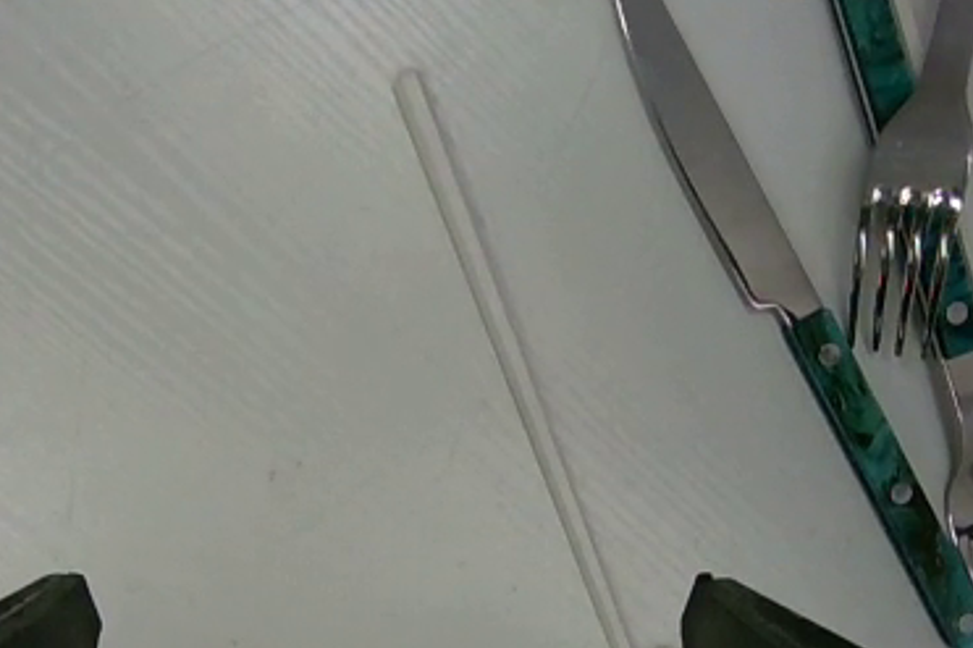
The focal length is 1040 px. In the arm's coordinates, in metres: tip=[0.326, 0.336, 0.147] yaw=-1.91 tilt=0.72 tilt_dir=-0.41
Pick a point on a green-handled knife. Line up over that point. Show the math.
Green-handled knife: pixel (696, 137)
Spot straight below the gripper: (358, 459)
Error right in the image: about 0.091 m
Error up in the image: about 0.086 m
Image right, in the arm's axes = (cos(yaw), sin(yaw)) = (cos(-1.91), sin(-1.91)) = (-0.333, -0.943)
Image up, in the arm's axes = (-sin(yaw), cos(yaw)) = (0.943, -0.333)
Move = error right * image right + error up * image up = 0.091 * (-0.333, -0.943) + 0.086 * (0.943, -0.333) = (0.051, -0.114) m
Goal = tip + move = (0.326, 0.336) + (0.051, -0.114) = (0.377, 0.222) m
Distance to move = sqrt(0.051^2 + (-0.114)^2) = 0.125 m
Lined up before the move (within 0.02 m)? 0.125 >= 0.02, so no
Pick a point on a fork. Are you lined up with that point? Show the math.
Fork: pixel (924, 150)
Spot straight below the gripper: (358, 459)
Error right in the image: about 0.147 m
Error up in the image: about 0.082 m
Image right, in the arm's axes = (cos(yaw), sin(yaw)) = (cos(-1.91), sin(-1.91)) = (-0.333, -0.943)
Image up, in the arm's axes = (-sin(yaw), cos(yaw)) = (0.943, -0.333)
Move = error right * image right + error up * image up = 0.147 * (-0.333, -0.943) + 0.082 * (0.943, -0.333) = (0.028, -0.166) m
Goal = tip + move = (0.326, 0.336) + (0.028, -0.166) = (0.354, 0.170) m
Distance to move = sqrt(0.028^2 + (-0.166)^2) = 0.168 m
Lined up (within 0.02 m)? 0.168 >= 0.02, so no
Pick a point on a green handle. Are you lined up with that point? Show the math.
Green handle: pixel (853, 413)
Spot straight below the gripper: (358, 459)
Error right in the image: about 0.138 m
Error up in the image: about 0.012 m
Image right, in the arm's axes = (cos(yaw), sin(yaw)) = (cos(-1.91), sin(-1.91)) = (-0.333, -0.943)
Image up, in the arm's axes = (-sin(yaw), cos(yaw)) = (0.943, -0.333)
Move = error right * image right + error up * image up = 0.138 * (-0.333, -0.943) + 0.012 * (0.943, -0.333) = (-0.035, -0.134) m
Goal = tip + move = (0.326, 0.336) + (-0.035, -0.134) = (0.291, 0.202) m
Distance to move = sqrt((-0.035)^2 + (-0.134)^2) = 0.138 m
Lined up (within 0.02 m)? 0.138 >= 0.02, so no
